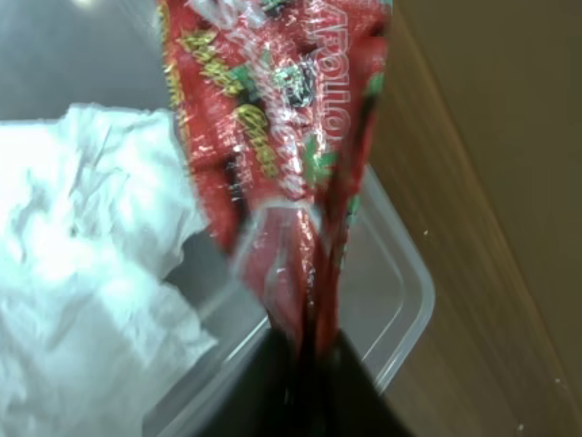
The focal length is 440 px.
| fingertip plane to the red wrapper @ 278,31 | 2 centimeters. |
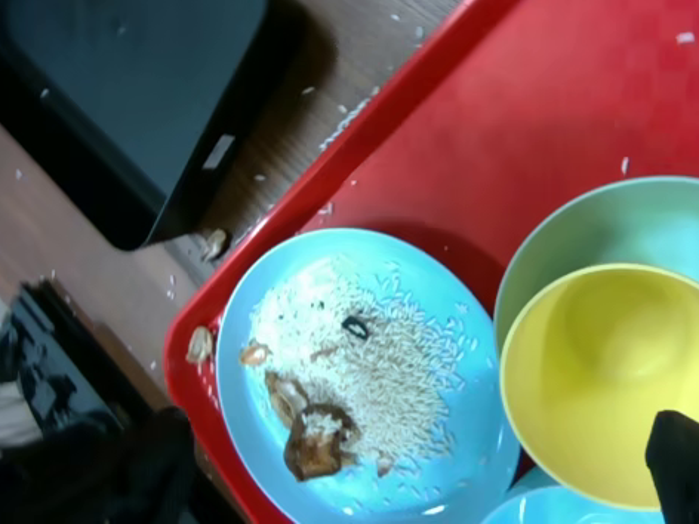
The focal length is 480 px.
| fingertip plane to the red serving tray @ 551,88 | 17 centimeters. |
